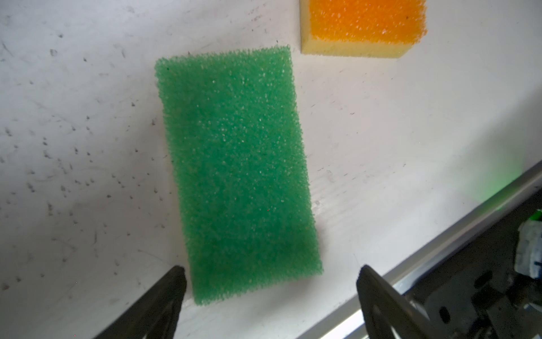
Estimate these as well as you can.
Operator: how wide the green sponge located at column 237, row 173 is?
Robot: Best guess: 65 millimetres.
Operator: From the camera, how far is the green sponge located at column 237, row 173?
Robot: The depth is 94 millimetres.
